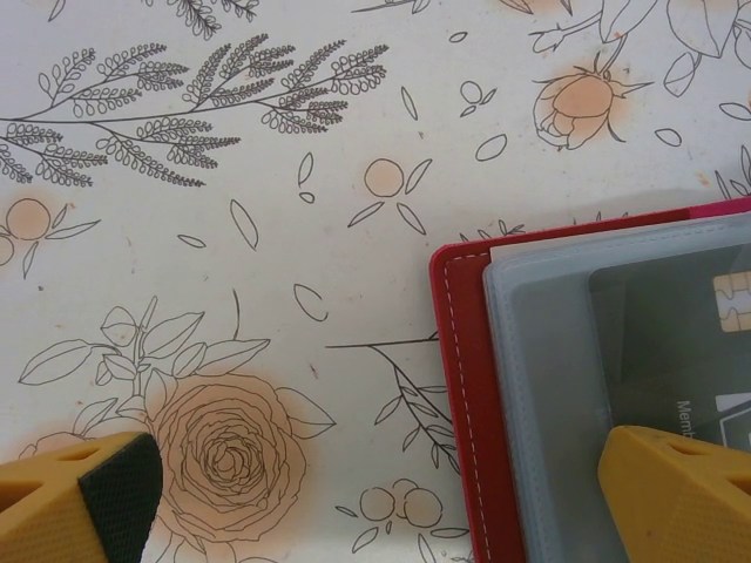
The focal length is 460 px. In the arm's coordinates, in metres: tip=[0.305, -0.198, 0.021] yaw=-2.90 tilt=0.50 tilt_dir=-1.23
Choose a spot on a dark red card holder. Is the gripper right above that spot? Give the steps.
Dark red card holder: at (458, 264)
Going straight down, the gripper lands at: (383, 434)
Gap right in the image ≈ 0.018 m
Gap up in the image ≈ 0.039 m
Image right, in the arm's axes = (cos(yaw), sin(yaw)) = (cos(-2.90), sin(-2.90)) = (-0.971, -0.239)
Image up, in the arm's axes = (-sin(yaw), cos(yaw)) = (0.239, -0.971)
Move = gap right * image right + gap up * image up = 0.018 * (-0.971, -0.239) + 0.039 * (0.239, -0.971) = (-0.008, -0.042) m
New position = tip + move = (0.305, -0.198) + (-0.008, -0.042) = (0.297, -0.240) m
Length of the move = sqrt((-0.008)^2 + (-0.042)^2) = 0.043 m
Lined up (within 0.02 m)? 0.043 >= 0.02, so no
